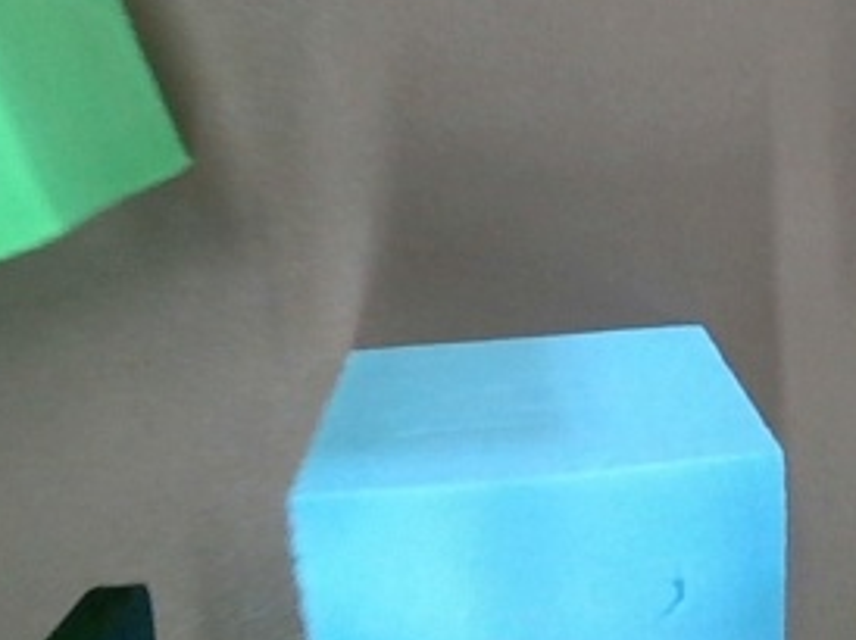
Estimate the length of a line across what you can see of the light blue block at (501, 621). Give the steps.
Actual size ~ 5.9 cm
Edges: (307, 628), (782, 612)
Size in the image = sqrt((782 - 307)**2 + (628 - 612)**2) = 475 px
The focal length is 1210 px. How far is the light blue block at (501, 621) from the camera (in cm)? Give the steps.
Depth = focal length * actual size / size in the image = 1210 * 5.9 / 475 = 15.0 cm
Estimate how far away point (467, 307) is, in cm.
20.5
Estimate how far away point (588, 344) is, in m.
0.201
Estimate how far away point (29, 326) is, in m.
0.199
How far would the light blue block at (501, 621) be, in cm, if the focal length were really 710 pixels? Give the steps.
Depth = focal length * actual size / size in the image = 710 * 5.9 / 475 = 8.8 cm
